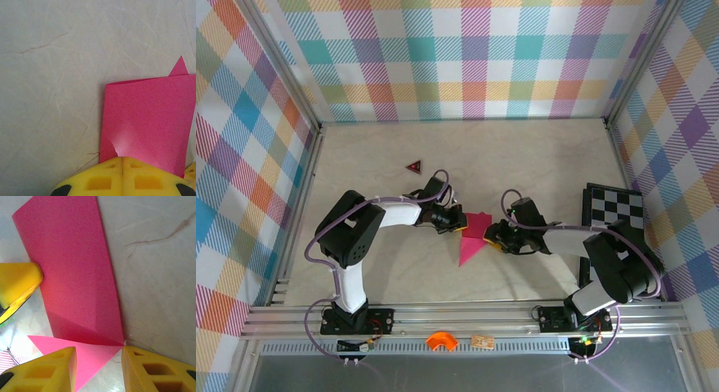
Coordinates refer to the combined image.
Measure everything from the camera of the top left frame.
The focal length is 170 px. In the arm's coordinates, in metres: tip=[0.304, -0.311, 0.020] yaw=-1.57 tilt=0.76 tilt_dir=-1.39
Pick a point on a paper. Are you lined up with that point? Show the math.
Paper: pixel (151, 115)
Spot straight below the gripper: (119, 164)
Error right in the picture ~ 0.023 m
Error up in the picture ~ 0.024 m
Picture right, in the arm's axes = (cos(yaw), sin(yaw)) = (cos(-1.57), sin(-1.57)) = (0.001, -1.000)
Picture up, in the arm's axes = (-sin(yaw), cos(yaw)) = (1.000, 0.001)
Move = error right * picture right + error up * picture up = 0.023 * (0.001, -1.000) + 0.024 * (1.000, 0.001) = (0.024, -0.023) m
Goal = tip + move = (0.304, -0.311) + (0.024, -0.023) = (0.328, -0.334) m
Distance to move = sqrt(0.024**2 + (-0.023)**2) = 0.033 m
Lined up (within 0.02 m)? 0.033 >= 0.02, so no
